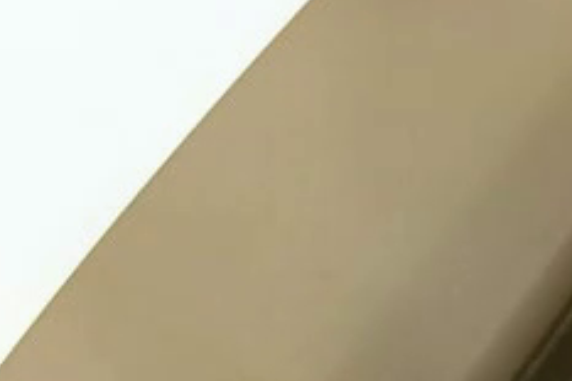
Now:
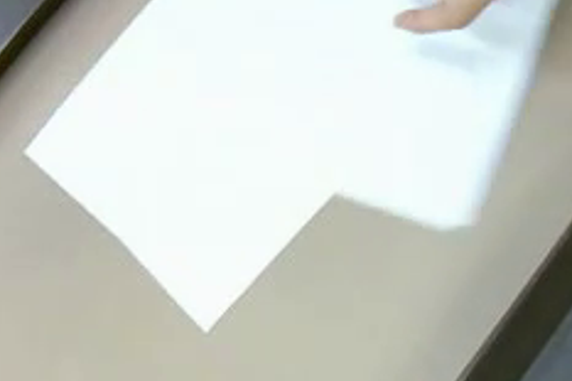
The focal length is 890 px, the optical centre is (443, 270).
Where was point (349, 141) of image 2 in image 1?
[139, 48]
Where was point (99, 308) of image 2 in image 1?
out of view
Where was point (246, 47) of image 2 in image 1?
out of view
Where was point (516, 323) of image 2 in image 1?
out of view
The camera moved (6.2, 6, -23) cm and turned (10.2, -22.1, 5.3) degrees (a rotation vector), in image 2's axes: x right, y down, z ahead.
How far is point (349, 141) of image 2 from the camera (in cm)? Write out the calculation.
In image 1: (139, 48)
Lens distortion: too large to triangulate
Estimated depth ≈ 51.1 cm
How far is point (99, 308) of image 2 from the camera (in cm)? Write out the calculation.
In image 1: out of view, so can't triangulate
Estimated depth ≈ 51.4 cm
